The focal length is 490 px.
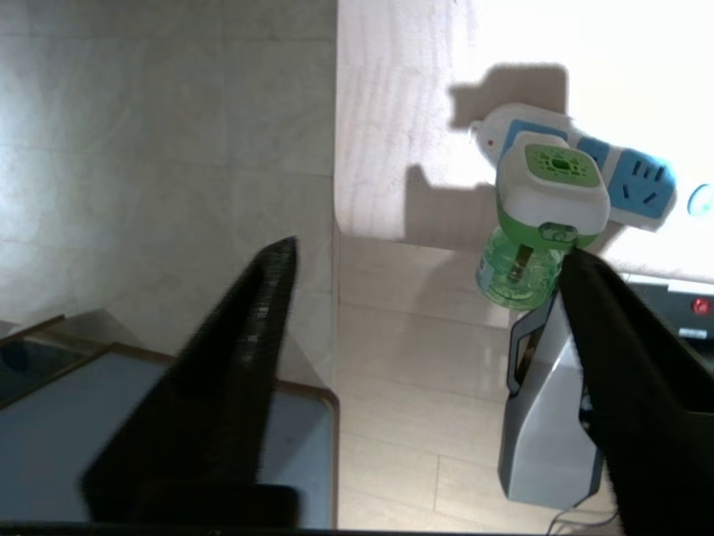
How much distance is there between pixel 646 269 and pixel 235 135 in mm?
1127

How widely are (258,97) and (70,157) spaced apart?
2.233 feet

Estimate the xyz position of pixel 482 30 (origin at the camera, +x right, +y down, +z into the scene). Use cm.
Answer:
(8.1, -15.2, 31.0)

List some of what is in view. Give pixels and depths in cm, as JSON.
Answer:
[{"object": "grey housing", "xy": [552, 424], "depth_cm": 90.1}, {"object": "power strip", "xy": [631, 174], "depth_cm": 27.3}]

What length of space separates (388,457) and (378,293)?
504 mm

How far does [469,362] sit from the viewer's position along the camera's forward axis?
1219 mm

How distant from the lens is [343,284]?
1286 mm

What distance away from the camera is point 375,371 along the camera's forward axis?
1329mm

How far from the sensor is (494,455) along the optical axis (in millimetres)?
1274

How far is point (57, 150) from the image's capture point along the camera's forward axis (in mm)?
1522

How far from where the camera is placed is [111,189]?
58.53 inches

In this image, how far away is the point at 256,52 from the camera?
1.18 m

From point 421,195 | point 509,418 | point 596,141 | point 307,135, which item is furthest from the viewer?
point 307,135

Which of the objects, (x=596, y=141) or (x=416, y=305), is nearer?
(x=596, y=141)

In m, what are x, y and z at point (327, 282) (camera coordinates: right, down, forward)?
(-0.074, 0.038, 1.301)

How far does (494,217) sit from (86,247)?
61.72 inches

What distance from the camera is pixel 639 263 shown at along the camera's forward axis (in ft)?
1.05

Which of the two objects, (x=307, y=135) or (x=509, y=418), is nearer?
(x=509, y=418)
